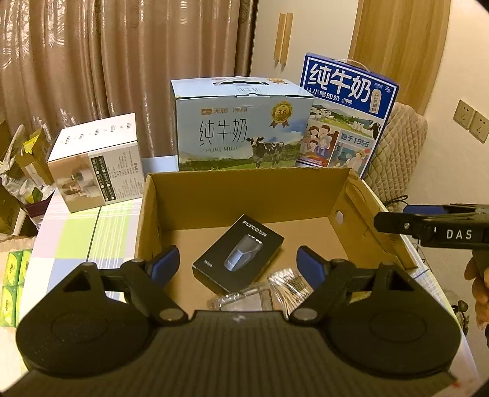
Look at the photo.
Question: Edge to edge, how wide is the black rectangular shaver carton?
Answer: Best guess: 3.5 inches.

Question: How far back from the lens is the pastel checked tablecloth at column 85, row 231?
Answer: The camera is 15.1 inches from the pastel checked tablecloth.

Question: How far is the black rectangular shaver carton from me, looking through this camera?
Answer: About 13.4 inches from the camera.

